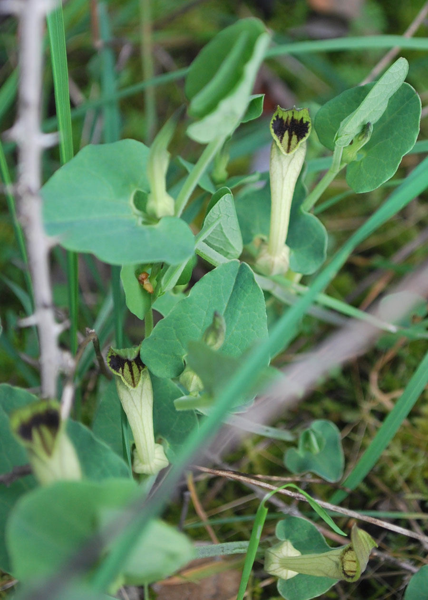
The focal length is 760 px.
If you measured from the camera, would the green grass blade @ (x=65, y=147) or the thin dry stick @ (x=71, y=376) be closer? Use a full sentence.

Between the green grass blade @ (x=65, y=147) and the thin dry stick @ (x=71, y=376), the one closer to the camera is the thin dry stick.

What's your best estimate of how long the pale green flower tube @ (x=283, y=183) is? Use a full sentence.

End to end, the pale green flower tube @ (x=283, y=183) spans about 44mm.

Find the true width of the heart-shaped green leaf @ (x=111, y=208). Use a full sentence.

The span of the heart-shaped green leaf @ (x=111, y=208) from edge to edge is 28mm.

Could you tell me how far apart the pale green flower tube @ (x=283, y=183) and the thin dry stick @ (x=71, y=376) really are? Use a full sentence.

Going straight from the pale green flower tube @ (x=283, y=183) to the thin dry stick @ (x=71, y=376) covers 78mm.

